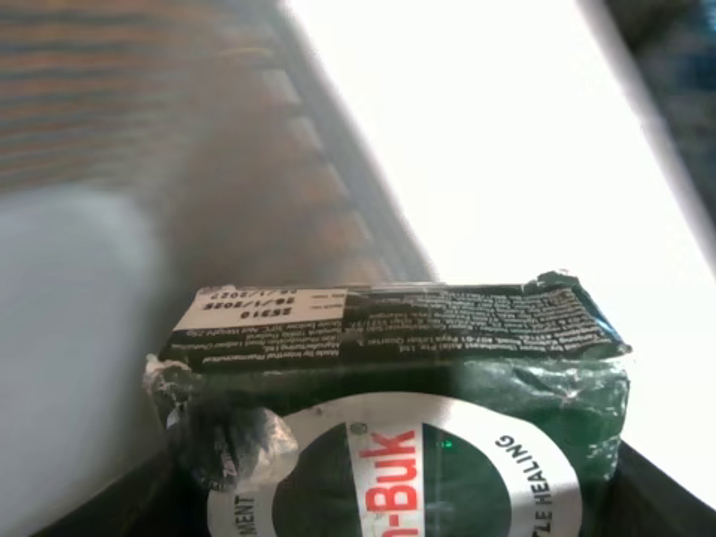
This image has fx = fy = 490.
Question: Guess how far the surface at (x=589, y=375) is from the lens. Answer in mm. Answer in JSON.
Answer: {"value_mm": 59}

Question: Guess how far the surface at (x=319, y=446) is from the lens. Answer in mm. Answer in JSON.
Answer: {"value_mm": 65}

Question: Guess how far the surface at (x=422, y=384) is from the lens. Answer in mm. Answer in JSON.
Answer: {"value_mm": 61}

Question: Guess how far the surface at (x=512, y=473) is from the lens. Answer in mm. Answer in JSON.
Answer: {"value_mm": 65}

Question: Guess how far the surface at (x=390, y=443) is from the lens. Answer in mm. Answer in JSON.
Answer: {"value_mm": 65}

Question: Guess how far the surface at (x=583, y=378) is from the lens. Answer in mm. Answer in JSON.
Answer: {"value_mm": 60}

